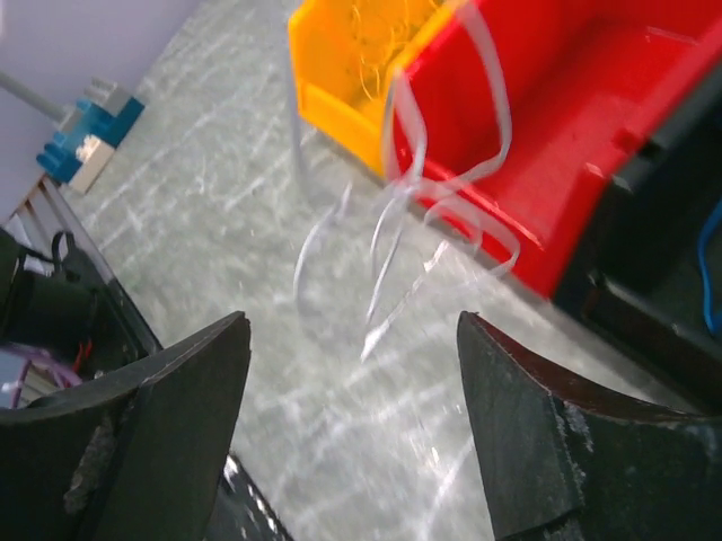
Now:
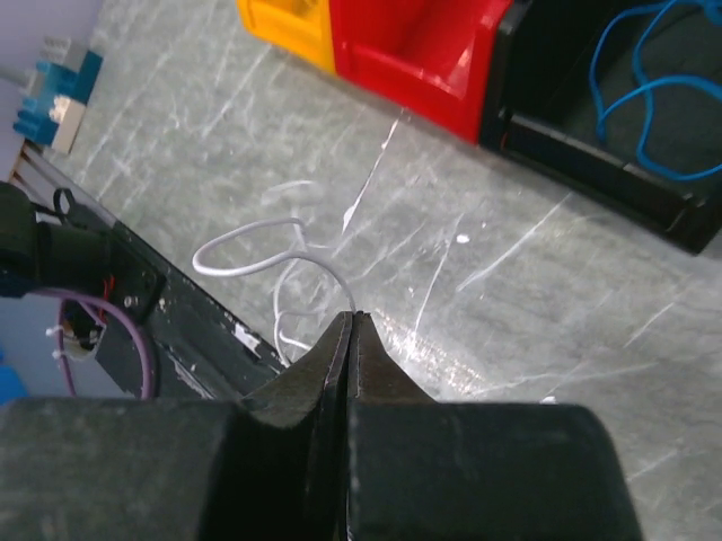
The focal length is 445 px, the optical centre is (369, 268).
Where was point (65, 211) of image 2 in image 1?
[62, 256]
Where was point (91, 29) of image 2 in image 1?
[141, 77]
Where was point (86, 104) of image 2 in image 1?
[115, 148]
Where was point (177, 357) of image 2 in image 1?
hidden
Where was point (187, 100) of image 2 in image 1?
[218, 167]
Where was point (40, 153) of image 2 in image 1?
[57, 187]
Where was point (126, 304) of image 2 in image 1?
[95, 378]
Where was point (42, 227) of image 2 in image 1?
[26, 276]
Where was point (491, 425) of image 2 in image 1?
on the gripper
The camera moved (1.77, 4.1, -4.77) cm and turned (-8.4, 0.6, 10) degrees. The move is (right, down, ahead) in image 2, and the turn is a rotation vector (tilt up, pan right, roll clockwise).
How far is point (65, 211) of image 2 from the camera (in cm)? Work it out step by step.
Same point in image 1: (62, 256)
Lens distortion: small
Corrected for the turn = (62, 256) rotated by (8.4, -0.6, -10) degrees = (50, 245)
Parallax in y = 245 - 211 = 34 px
Pixels from centre = 245 - 268 = -23 px
Depth = (focal length · move down - pixels from centre · move ahead) / parallax = (445 · 4.1 - (-23) · (-4.77)) / 34 = (1824.5 - 109.71) / 34 = 1714.79 / 34 = 50.4 cm
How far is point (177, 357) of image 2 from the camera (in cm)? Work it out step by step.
Same point in image 1: hidden, so can't triangulate
Depth ≈ 38.4 cm
